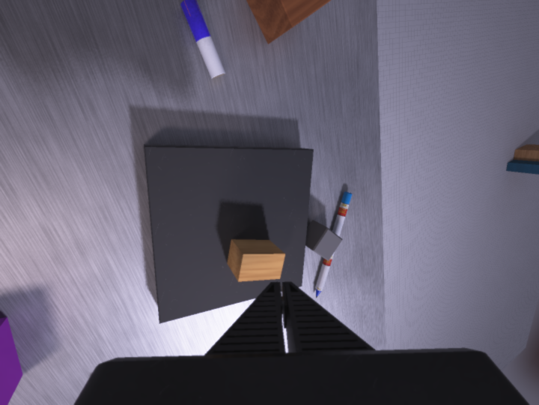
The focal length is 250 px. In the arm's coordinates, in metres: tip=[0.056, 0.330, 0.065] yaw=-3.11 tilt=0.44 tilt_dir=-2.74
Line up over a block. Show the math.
Block: at (255, 259)
Where the gripper would land: (249, 255)
Error right in the image ≈ 0.004 m
Error up in the image ≈ -0.004 m
Image right, in the arm's axes = (cos(yaw), sin(yaw)) = (cos(-3.11), sin(-3.11)) = (-1.000, -0.032)
Image up, in the arm's axes = (-sin(yaw), cos(yaw)) = (0.032, -1.000)
Move = error right × image right + error up × image up = 0.004 × (-1.000, -0.032) + (-0.004) × (0.032, -1.000) = (-0.004, 0.004) m
Target = tip + move = (0.056, 0.330) + (-0.004, 0.004) = (0.052, 0.334) m
Length of the move = √((-0.004)² + 0.004²) = 0.006 m
Lined up before moving (within 0.02 m)? 0.006 < 0.02, so yes
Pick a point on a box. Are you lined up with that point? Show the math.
Box: at (218, 213)
Where the gripper would land: (249, 255)
Error right in the image ≈ -0.013 m
Error up in the image ≈ 0.024 m
Image right, in the arm's axes = (cos(yaw), sin(yaw)) = (cos(-3.11), sin(-3.11)) = (-1.000, -0.032)
Image up, in the arm's axes = (-sin(yaw), cos(yaw)) = (0.032, -1.000)
Move = error right × image right + error up × image up = -0.013 × (-1.000, -0.032) + 0.024 × (0.032, -1.000) = (0.014, -0.024) m
Target = tip + move = (0.056, 0.330) + (0.014, -0.024) = (0.070, 0.306) m
Length of the move = √(0.014² + (-0.024)²) = 0.028 m
Lined up (within 0.02 m)? 0.028 ≥ 0.02, so no
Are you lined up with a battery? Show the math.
Battery: at (202, 37)
Where the gripper would land: (249, 255)
Error right in the image ≈ -0.015 m
Error up in the image ≈ 0.140 m
Image right, in the arm's axes = (cos(yaw), sin(yaw)) = (cos(-3.11), sin(-3.11)) = (-1.000, -0.032)
Image up, in the arm's axes = (-sin(yaw), cos(yaw)) = (0.032, -1.000)
Move = error right × image right + error up × image up = -0.015 × (-1.000, -0.032) + 0.140 × (0.032, -1.000) = (0.019, -0.140) m
Target = tip + move = (0.056, 0.330) + (0.019, -0.140) = (0.075, 0.190) m
Length of the move = √(0.019² + (-0.140)²) = 0.141 m
Lined up (within 0.02 m)? 0.141 ≥ 0.02, so no
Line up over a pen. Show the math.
Pen: at (337, 230)
Where the gripper would land: (249, 255)
Error right in the image ≈ 0.113 m
Error up in the image ≈ -0.018 m (measured parallel to the ground, though from here the point appears above the landing spot)
Image right, in the arm's axes = (cos(yaw), sin(yaw)) = (cos(-3.11), sin(-3.11)) = (-1.000, -0.032)
Image up, in the arm's axes = (-sin(yaw), cos(yaw)) = (0.032, -1.000)
Move = error right × image right + error up × image up = 0.113 × (-1.000, -0.032) + (-0.018) × (0.032, -1.000) = (-0.114, 0.014) m
Target = tip + move = (0.056, 0.330) + (-0.114, 0.014) = (-0.058, 0.344) m
Length of the move = √((-0.114)² + 0.014²) = 0.115 m
Lined up before moving (within 0.02 m)? 0.115 ≥ 0.02, so no
